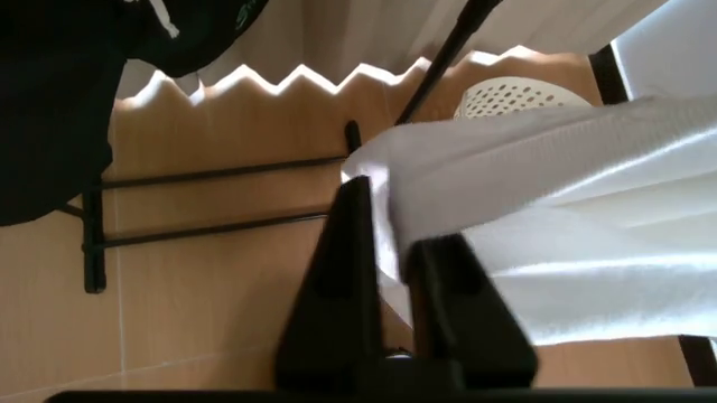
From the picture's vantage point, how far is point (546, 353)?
1.050m

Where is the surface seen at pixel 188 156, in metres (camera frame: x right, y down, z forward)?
(-0.471, -0.117, 1.020)

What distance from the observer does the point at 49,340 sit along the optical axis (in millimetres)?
851

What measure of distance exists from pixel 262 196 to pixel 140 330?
0.457m

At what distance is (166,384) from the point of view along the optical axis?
34.98 inches

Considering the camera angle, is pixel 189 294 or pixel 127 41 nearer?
pixel 127 41

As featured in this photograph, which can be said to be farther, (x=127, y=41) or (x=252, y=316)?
(x=252, y=316)

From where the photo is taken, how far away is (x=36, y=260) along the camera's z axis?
2.914 feet

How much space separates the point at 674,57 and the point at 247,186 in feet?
4.008

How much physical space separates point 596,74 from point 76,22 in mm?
1390

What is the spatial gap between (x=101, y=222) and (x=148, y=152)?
22.0 cm

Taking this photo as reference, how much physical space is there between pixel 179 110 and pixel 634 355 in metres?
1.520

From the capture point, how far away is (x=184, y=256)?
965 mm

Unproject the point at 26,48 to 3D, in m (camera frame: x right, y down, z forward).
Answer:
(-0.231, -0.104, 0.252)

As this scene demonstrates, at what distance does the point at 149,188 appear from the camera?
3.237 feet

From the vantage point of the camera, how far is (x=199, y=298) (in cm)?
94.5

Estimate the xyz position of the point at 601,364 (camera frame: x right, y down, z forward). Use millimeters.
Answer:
(715, 489, 1040)

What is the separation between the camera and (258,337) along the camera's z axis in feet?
3.117

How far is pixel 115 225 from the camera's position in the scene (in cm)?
95.1

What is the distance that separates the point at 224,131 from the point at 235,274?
16.31 inches
